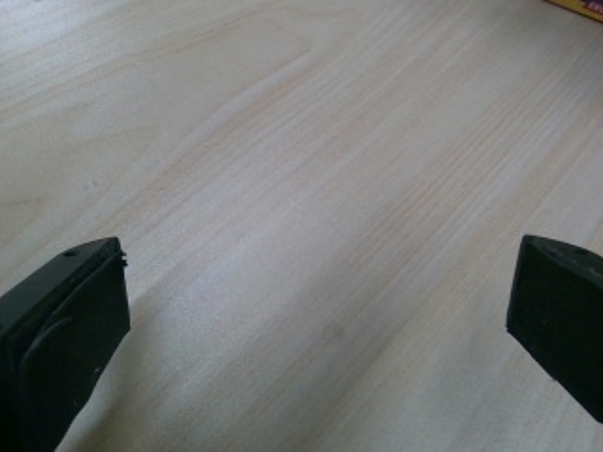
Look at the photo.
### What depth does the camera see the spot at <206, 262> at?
around 120 millimeters

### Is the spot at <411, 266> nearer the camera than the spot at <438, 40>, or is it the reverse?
the spot at <411, 266>

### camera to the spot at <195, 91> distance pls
around 144 millimeters

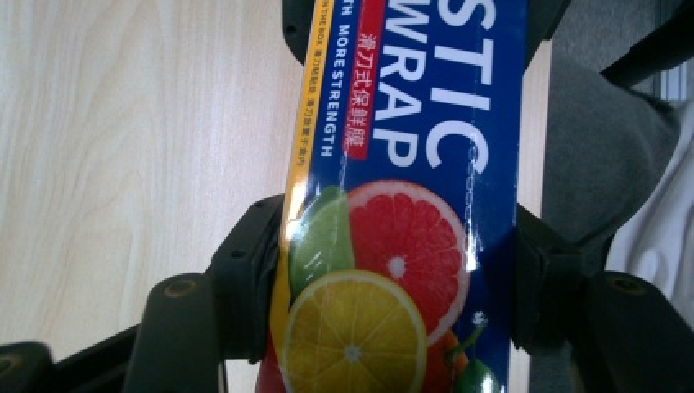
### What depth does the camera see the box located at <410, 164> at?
around 75 millimeters

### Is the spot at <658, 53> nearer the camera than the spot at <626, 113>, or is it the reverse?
the spot at <626, 113>

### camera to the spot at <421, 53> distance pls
around 78 millimeters

